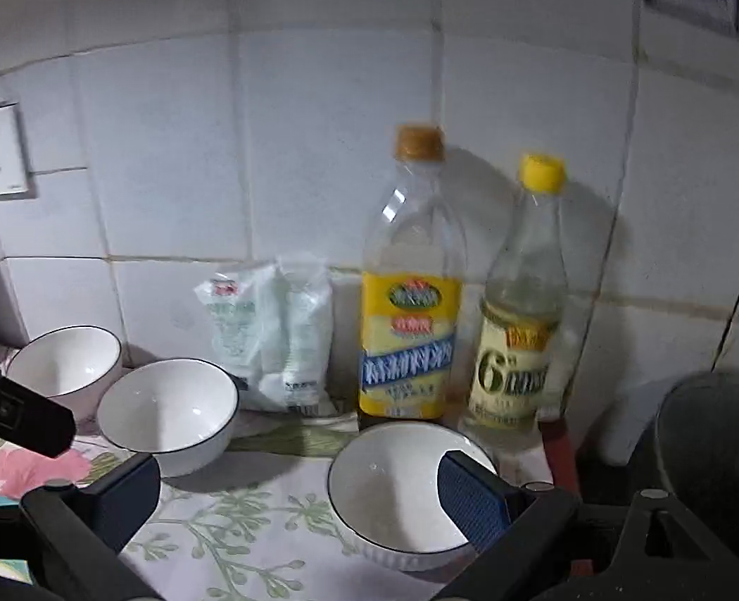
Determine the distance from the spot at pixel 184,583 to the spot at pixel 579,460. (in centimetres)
39.6 centimetres

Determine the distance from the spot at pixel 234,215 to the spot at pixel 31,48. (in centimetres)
25.2 centimetres

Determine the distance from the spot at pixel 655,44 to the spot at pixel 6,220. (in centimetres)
61.7 centimetres

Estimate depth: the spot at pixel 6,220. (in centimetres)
44.9 centimetres

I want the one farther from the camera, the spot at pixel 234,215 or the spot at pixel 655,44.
The spot at pixel 234,215

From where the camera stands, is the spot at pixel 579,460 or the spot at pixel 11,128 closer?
The spot at pixel 11,128

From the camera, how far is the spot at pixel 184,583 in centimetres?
30.5 centimetres

